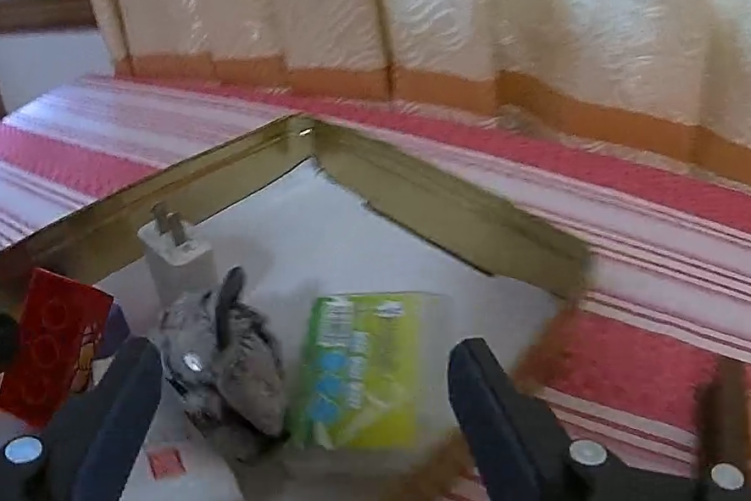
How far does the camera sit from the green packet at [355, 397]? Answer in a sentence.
In camera coordinates, the green packet at [355, 397] has a depth of 169 millimeters.
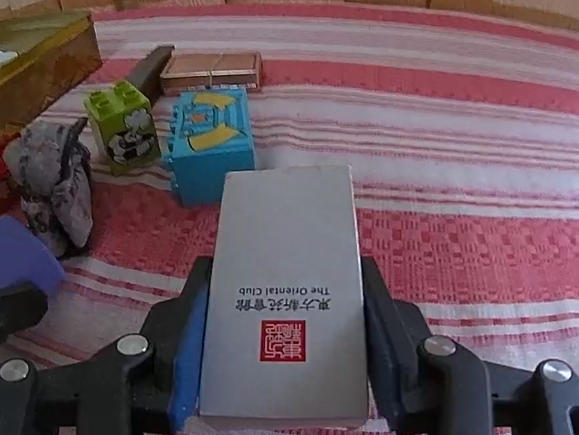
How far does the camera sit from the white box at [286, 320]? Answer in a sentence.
In camera coordinates, the white box at [286, 320] has a depth of 94 millimeters.
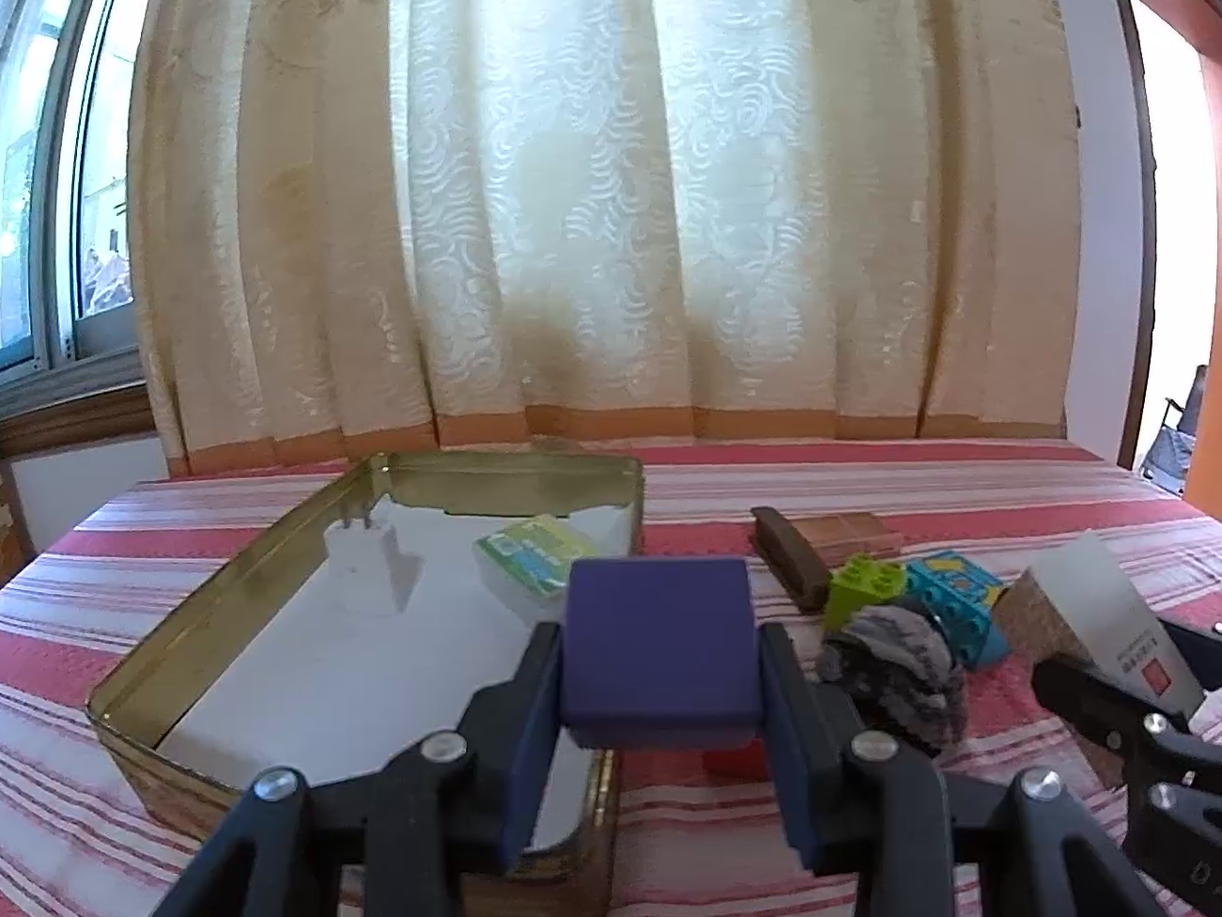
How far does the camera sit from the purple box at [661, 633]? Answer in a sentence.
In camera coordinates, the purple box at [661, 633] has a depth of 110 millimeters.
